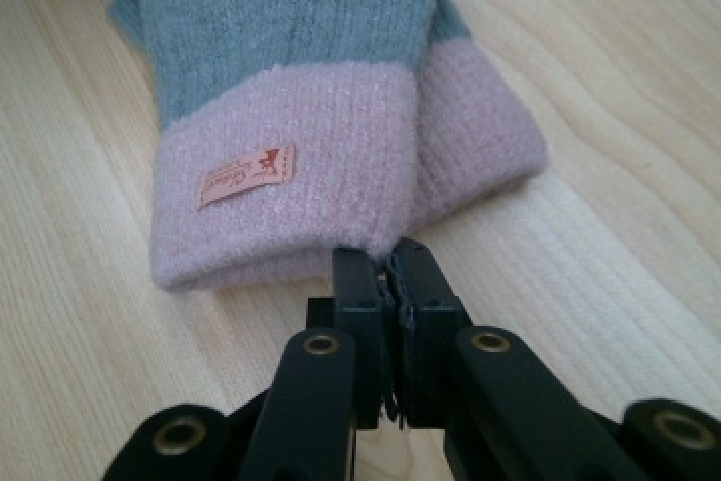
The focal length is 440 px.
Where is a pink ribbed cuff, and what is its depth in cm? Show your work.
Position in the image: (335, 109)
Edges: (156, 182), (414, 166)
Size in pixels = sqrt((414 - 156)**2 + (182 - 166)**2) = 258 px
Physical size ~ 7.4 cm
Depth = focal length * physical size / size in pixels = 440 * 7.4 / 258 = 12.6 cm
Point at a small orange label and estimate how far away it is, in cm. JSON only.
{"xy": [260, 168], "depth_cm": 12.1}
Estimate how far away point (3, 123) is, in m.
0.169
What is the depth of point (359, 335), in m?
0.076
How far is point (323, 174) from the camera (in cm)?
11.6
